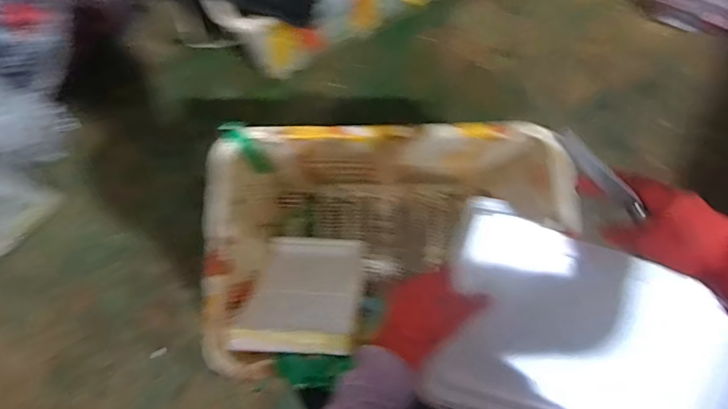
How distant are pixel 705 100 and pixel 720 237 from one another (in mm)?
1219

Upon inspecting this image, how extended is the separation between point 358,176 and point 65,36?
773 mm

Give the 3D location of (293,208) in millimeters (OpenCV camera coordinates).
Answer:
(-187, 10, 1208)

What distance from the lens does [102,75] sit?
115.1 cm

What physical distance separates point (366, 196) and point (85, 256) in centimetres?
72.7

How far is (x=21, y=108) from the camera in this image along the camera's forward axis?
3.482ft

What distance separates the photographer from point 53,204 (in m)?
1.138

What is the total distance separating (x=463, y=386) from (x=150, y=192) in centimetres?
102.3

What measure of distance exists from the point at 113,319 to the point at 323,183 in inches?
25.30

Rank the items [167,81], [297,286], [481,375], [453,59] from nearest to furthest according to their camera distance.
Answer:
[481,375], [297,286], [167,81], [453,59]

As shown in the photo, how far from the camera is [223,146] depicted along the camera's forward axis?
86.9cm

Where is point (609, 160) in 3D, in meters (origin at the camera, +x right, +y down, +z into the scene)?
(0.738, -0.134, 1.377)

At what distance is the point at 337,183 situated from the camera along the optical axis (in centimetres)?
119.3

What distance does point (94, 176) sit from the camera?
118.3 centimetres

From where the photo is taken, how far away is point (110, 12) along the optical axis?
1.127 meters

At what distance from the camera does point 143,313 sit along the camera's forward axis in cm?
120.1

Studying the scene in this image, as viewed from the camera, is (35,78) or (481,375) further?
(35,78)

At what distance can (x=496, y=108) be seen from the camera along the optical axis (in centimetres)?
139.2

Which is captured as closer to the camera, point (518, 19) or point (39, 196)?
point (39, 196)

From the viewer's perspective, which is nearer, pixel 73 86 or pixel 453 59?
pixel 73 86

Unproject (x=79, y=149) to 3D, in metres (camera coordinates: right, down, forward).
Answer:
(-0.719, -0.138, 1.157)

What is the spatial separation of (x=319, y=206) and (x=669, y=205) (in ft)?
2.911

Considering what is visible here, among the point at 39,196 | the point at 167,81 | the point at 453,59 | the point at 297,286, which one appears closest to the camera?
the point at 297,286
